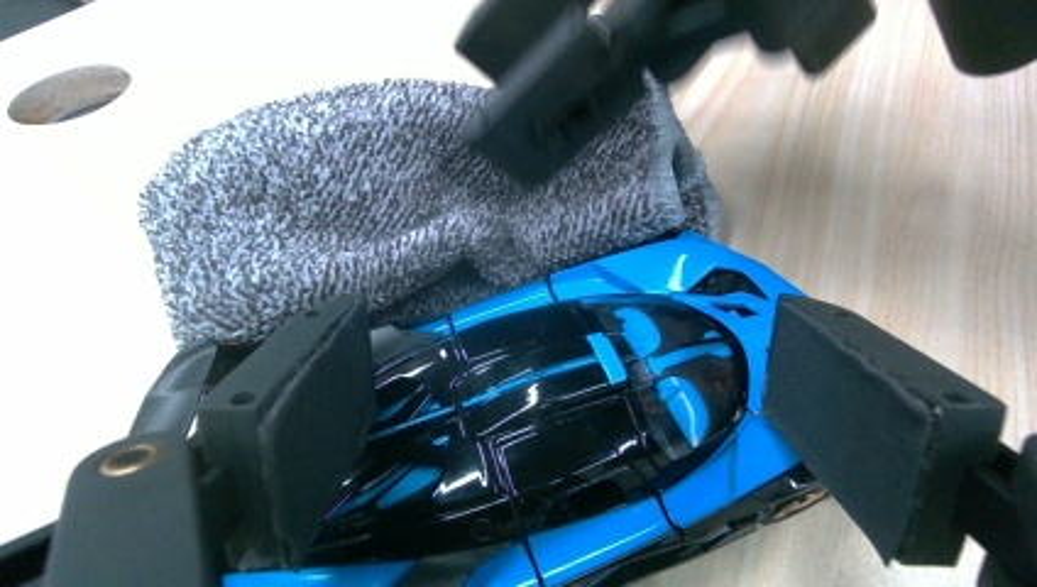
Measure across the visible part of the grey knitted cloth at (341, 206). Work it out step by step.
Real span ≈ 13.2 cm
Edge pixels: (147, 234), (697, 157)
Span in the image = √((697 - 147)² + (234 - 157)²) = 555 px
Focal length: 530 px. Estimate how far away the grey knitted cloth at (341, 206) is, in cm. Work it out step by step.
Distance = focal length × real span / span in the image = 530 × 13.2 / 555 = 12.6 cm
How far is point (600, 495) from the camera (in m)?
0.092
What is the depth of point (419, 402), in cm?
9.5
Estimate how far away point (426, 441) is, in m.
0.093
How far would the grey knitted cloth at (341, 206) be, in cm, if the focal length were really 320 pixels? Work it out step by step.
Distance = focal length × real span / span in the image = 320 × 13.2 / 555 = 7.6 cm
